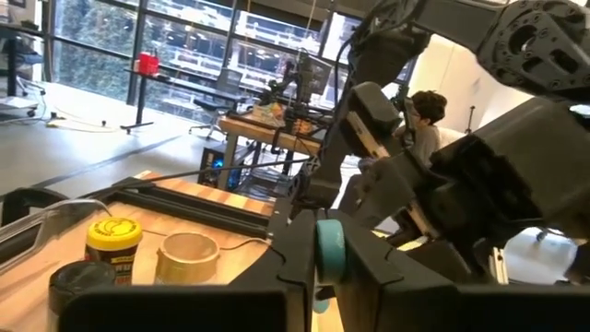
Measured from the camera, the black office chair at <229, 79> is 394 cm away.
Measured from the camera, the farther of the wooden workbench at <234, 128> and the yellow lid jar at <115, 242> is the wooden workbench.
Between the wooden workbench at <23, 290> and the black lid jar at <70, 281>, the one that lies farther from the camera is the wooden workbench.
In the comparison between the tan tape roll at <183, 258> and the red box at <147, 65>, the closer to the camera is the tan tape roll.
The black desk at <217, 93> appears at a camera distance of 391 cm.
